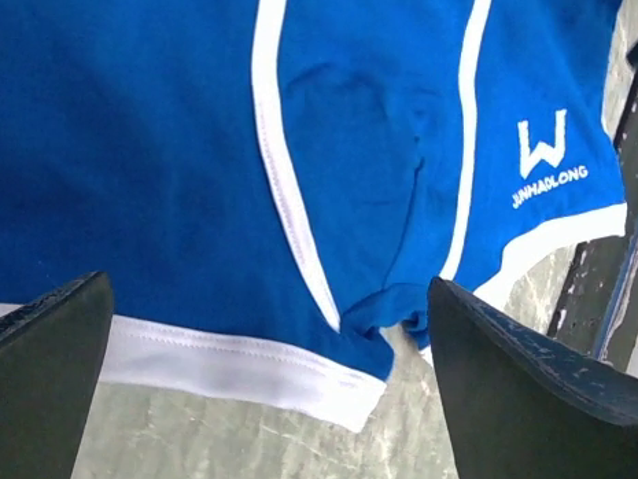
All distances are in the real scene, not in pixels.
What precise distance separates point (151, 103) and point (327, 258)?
80 mm

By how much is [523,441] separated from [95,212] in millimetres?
121

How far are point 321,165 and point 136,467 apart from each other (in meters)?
0.116

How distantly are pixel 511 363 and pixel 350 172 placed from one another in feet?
0.416

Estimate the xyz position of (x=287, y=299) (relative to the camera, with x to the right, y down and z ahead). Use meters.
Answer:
(-0.010, 0.019, 0.192)

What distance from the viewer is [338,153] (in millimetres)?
209

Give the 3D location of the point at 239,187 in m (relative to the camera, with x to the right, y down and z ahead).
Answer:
(-0.026, -0.017, 0.188)

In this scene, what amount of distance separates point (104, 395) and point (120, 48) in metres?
0.101

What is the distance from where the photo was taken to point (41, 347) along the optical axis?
106mm

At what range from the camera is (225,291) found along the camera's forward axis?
0.181 m

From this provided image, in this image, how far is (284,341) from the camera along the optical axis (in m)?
0.184

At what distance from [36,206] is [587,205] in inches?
11.08

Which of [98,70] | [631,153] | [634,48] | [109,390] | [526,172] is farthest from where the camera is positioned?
[631,153]

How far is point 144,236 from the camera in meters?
0.169

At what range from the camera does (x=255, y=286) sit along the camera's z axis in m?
0.186

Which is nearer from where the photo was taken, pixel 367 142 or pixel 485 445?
pixel 485 445

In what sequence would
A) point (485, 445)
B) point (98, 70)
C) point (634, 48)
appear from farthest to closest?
point (634, 48)
point (98, 70)
point (485, 445)

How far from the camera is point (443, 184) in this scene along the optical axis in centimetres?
25.0

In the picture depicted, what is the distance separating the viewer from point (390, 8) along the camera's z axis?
0.720 feet

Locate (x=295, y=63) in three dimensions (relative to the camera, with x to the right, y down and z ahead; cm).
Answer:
(-0.8, -5.9, 19.7)

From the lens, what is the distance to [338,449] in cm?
25.1

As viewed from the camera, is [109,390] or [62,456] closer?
[62,456]

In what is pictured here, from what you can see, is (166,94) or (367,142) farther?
(367,142)
